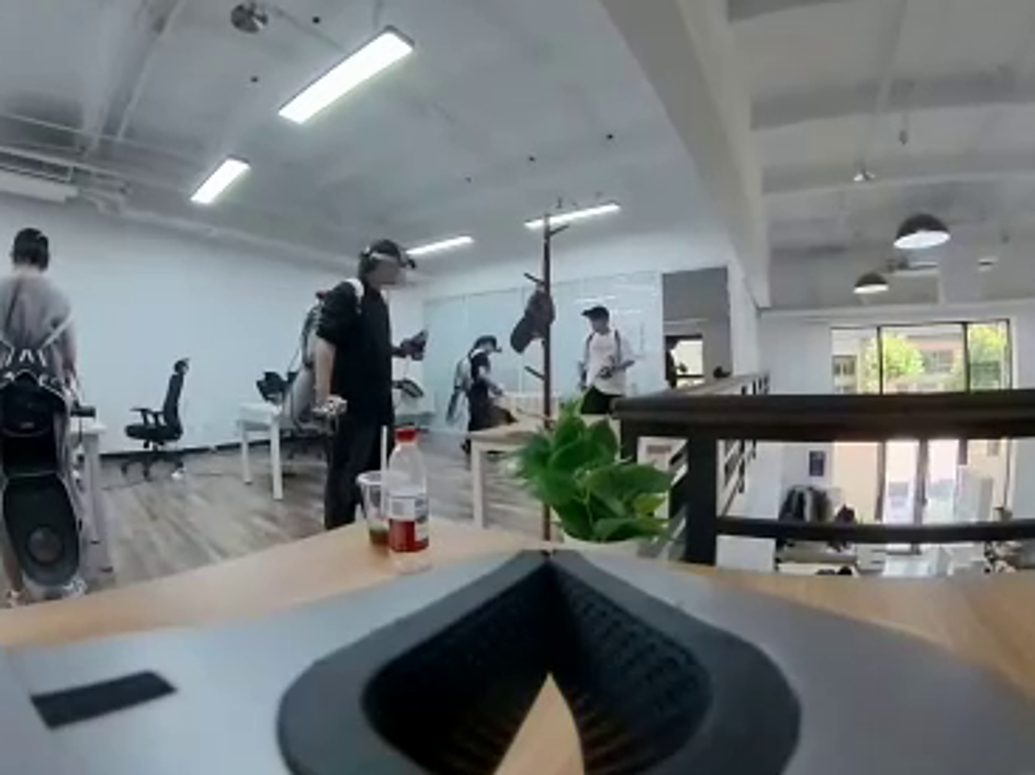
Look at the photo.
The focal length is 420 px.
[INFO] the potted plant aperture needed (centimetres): 12
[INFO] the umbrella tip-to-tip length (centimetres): no umbrella in view
